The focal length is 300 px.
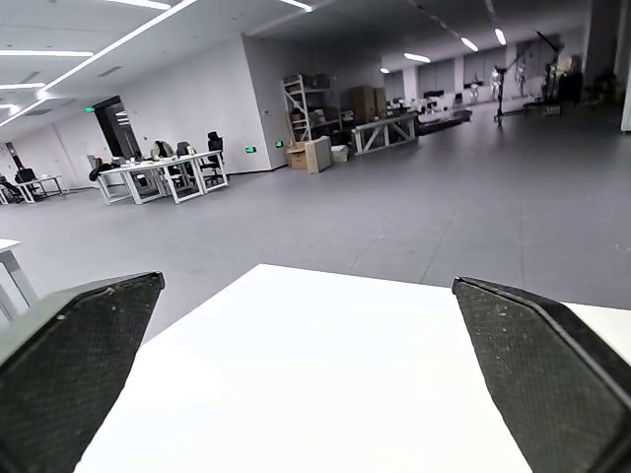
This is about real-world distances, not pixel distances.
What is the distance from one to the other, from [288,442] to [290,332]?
0.484 ft

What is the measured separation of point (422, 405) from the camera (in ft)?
0.87

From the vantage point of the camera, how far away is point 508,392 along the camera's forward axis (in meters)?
0.07

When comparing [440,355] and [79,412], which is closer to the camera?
[79,412]

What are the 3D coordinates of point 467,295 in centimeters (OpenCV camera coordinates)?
(4.5, 1.1, 8.8)

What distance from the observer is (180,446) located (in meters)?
0.27

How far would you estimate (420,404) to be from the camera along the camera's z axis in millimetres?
266

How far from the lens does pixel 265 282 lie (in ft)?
1.75

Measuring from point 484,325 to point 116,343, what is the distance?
3.79 inches

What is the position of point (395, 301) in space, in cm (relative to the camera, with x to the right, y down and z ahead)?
(11.0, 5.9, 40.8)

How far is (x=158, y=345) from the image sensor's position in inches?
16.63

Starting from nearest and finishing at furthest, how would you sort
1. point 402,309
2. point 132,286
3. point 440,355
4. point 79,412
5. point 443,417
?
1. point 79,412
2. point 132,286
3. point 443,417
4. point 440,355
5. point 402,309

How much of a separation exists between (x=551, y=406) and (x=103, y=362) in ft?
0.32

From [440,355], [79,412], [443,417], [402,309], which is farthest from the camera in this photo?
[402,309]

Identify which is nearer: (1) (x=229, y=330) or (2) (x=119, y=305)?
(2) (x=119, y=305)

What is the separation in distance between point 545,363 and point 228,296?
495 millimetres

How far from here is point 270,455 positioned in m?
0.25

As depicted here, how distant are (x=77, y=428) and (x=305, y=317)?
1.175ft

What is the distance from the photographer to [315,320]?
1.322ft

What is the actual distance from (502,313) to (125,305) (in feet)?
0.32

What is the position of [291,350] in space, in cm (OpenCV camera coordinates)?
(-2.9, 11.1, 36.1)

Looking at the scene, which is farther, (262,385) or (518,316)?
(262,385)

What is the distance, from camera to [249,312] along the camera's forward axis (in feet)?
1.48
